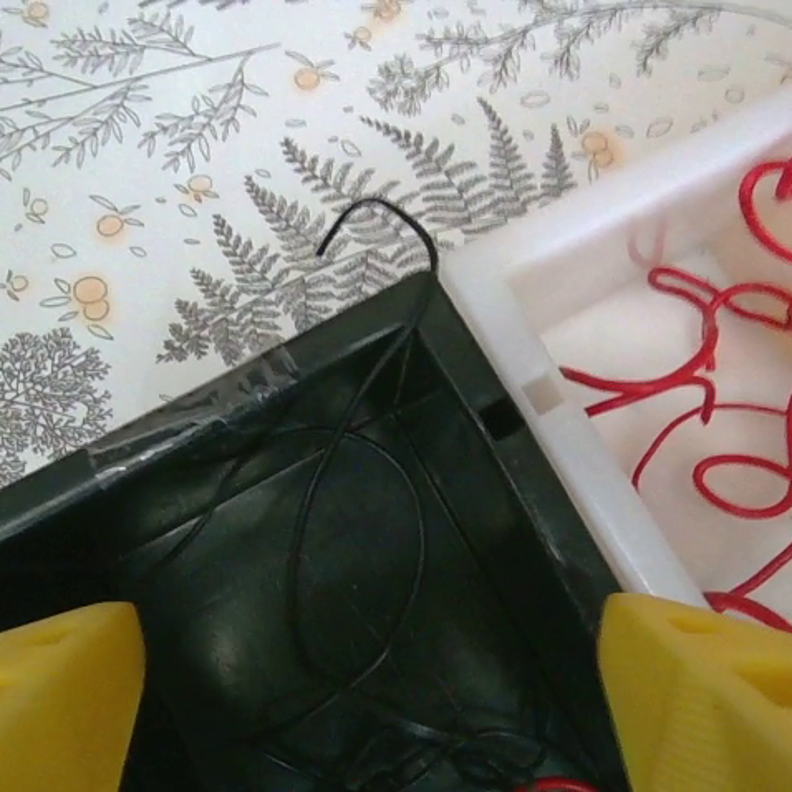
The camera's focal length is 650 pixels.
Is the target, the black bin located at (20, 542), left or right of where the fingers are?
left
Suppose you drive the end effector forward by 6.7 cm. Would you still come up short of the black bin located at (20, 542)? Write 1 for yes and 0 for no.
0
